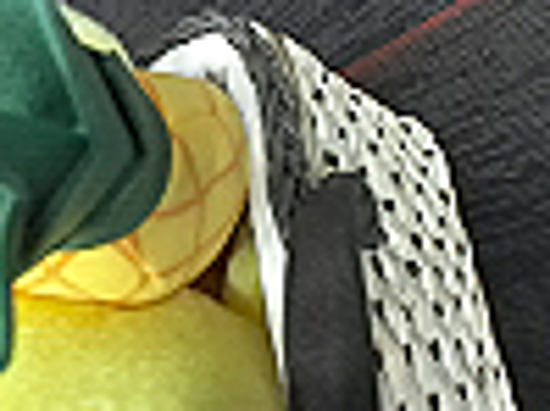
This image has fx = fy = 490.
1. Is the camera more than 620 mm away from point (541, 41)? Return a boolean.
False
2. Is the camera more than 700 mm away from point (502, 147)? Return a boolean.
False
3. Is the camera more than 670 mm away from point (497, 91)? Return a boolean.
False
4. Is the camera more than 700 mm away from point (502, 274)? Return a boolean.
False
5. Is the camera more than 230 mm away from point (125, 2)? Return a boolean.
True
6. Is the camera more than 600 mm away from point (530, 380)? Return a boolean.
False
